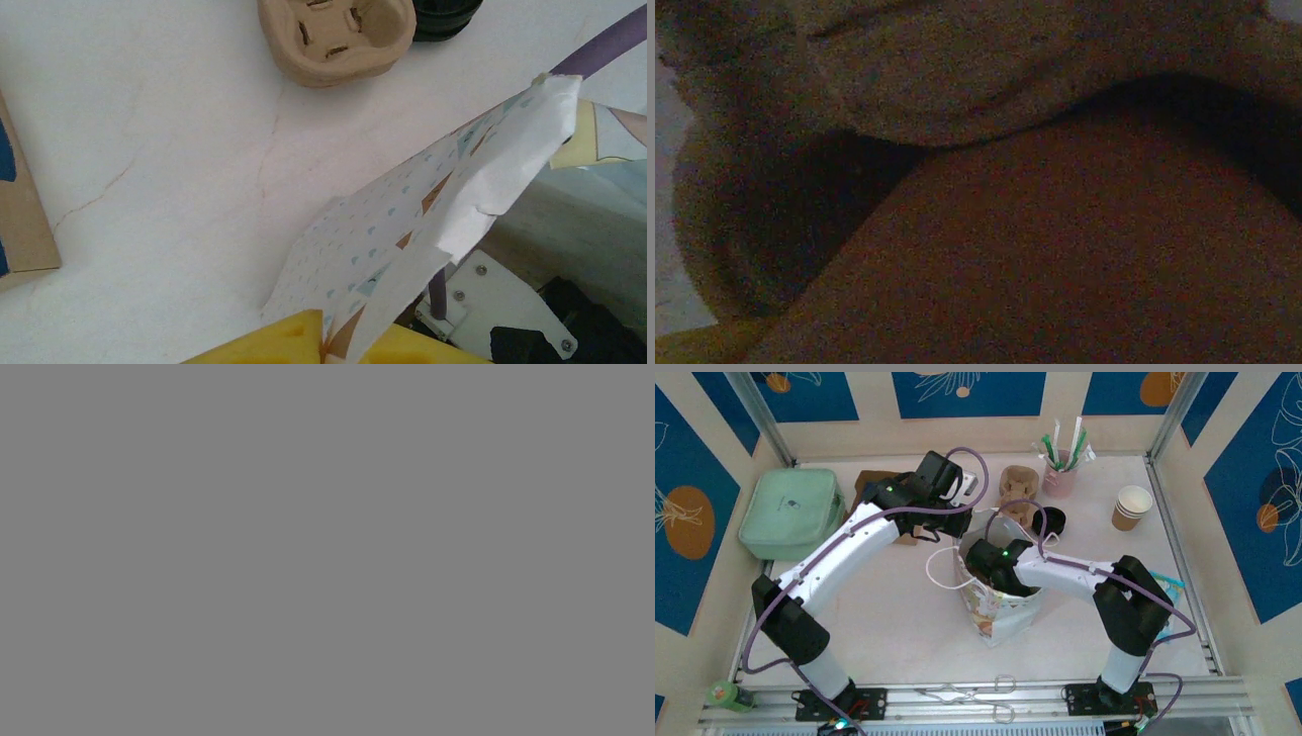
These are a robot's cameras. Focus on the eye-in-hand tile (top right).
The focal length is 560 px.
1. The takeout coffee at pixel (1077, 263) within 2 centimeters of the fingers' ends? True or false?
false
